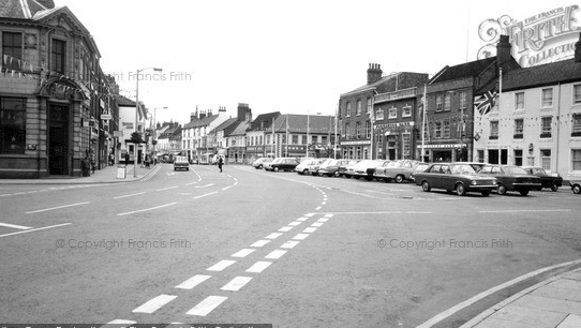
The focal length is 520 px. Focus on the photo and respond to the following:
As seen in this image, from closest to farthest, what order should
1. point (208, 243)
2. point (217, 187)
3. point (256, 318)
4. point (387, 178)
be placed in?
point (256, 318) < point (208, 243) < point (217, 187) < point (387, 178)

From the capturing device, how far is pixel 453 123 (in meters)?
50.7

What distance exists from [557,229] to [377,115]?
5459 cm

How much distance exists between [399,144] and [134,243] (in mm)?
54173

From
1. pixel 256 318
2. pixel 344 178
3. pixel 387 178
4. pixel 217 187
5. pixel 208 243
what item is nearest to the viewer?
pixel 256 318

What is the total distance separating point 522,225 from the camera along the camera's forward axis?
13.7 m

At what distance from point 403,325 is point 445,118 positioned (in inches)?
1945

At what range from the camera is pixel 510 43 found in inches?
1971

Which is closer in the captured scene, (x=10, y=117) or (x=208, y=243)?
(x=208, y=243)

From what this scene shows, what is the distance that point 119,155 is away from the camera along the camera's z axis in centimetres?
7967

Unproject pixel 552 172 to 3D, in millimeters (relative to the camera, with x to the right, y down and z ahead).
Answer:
(20773, 637, 40705)

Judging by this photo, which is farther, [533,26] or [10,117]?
[533,26]

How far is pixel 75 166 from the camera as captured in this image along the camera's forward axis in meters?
34.2

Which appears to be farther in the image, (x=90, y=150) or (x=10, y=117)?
(x=90, y=150)

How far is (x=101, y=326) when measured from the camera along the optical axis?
5096 mm

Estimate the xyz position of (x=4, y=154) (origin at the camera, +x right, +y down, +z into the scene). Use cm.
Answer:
(-1699, -55, 3130)

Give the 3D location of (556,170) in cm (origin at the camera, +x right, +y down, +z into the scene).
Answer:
(2098, 55, 4045)

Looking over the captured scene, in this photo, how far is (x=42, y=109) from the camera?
31.9 meters

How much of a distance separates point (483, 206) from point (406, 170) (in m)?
18.4

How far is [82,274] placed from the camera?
23.6 feet

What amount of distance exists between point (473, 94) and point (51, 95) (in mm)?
35937

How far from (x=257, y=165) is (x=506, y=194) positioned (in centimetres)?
5040

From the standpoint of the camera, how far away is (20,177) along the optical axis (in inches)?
1242
